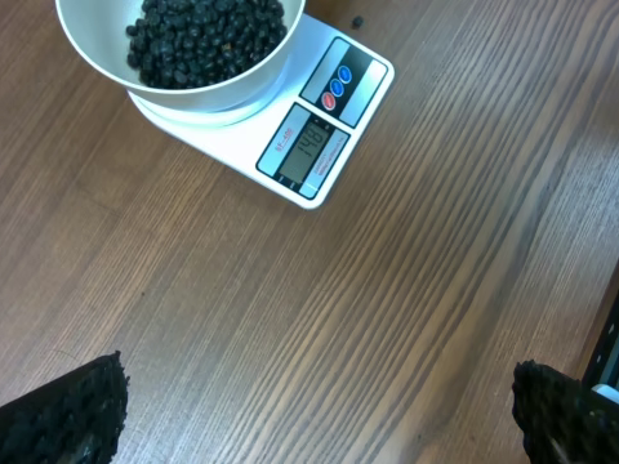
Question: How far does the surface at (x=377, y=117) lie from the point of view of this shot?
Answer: 37.5 cm.

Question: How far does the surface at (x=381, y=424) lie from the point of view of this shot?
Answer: 33.0 cm.

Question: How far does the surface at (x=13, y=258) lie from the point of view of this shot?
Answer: 35.4 cm.

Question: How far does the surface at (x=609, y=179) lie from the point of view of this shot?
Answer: 36.5 cm.

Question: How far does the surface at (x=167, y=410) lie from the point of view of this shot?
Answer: 33.3 cm.

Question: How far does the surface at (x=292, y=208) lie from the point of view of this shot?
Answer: 36.1 cm.

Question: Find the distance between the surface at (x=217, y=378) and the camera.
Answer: 33.7 cm.

